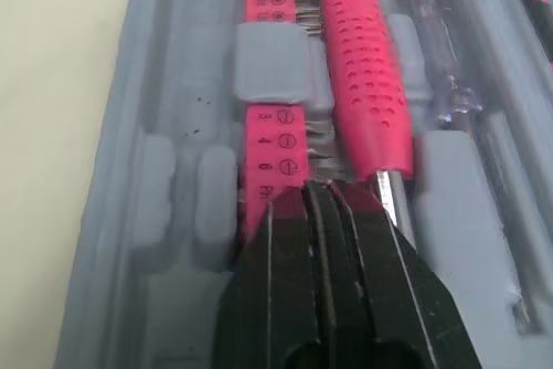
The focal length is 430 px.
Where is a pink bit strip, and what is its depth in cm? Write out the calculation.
Position in the image: (268, 132)
Edges: (243, 170), (308, 170)
Size in pixels = 308 - 243 = 65 px
Real size ≈ 1.6 cm
Depth = focal length × real size / size in pixels = 430 × 1.6 / 65 = 10.6 cm
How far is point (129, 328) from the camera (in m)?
0.091
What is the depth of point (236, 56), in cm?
12.3
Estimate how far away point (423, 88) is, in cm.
13.4
